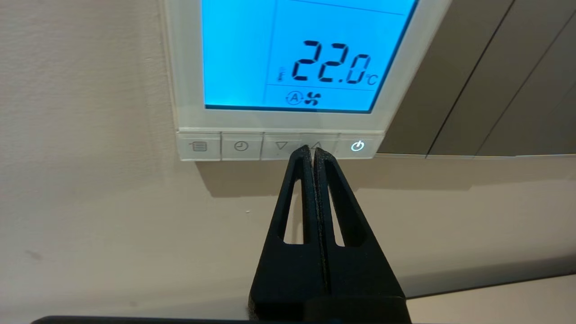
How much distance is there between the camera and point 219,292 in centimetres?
24.2

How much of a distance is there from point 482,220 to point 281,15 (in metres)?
0.246

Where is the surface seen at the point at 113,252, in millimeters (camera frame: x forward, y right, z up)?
(179, -108, -53)

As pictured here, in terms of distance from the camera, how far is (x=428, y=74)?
11.6 cm

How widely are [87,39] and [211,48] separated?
4.3cm

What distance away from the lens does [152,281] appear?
0.211 m

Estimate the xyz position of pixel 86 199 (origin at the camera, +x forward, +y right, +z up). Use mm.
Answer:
(145, -101, -17)

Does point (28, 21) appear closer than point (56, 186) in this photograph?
Yes

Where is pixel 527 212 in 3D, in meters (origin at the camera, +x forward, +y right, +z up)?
(0.251, 0.208, -0.040)

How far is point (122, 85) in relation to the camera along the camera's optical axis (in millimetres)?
109

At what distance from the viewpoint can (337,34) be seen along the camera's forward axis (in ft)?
0.315

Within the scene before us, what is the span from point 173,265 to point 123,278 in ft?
0.117

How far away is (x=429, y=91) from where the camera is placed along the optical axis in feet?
0.398

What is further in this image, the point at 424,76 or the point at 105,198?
the point at 105,198

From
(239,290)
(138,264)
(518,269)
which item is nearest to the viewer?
(138,264)

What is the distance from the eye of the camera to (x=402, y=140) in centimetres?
13.7

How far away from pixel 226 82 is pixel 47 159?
9.0 cm

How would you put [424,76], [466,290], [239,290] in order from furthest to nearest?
[466,290] > [239,290] > [424,76]

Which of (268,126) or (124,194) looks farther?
(124,194)

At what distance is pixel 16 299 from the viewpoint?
193 millimetres

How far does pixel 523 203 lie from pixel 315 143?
218 mm

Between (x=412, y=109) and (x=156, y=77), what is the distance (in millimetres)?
105

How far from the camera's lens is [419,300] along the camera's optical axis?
0.905 feet
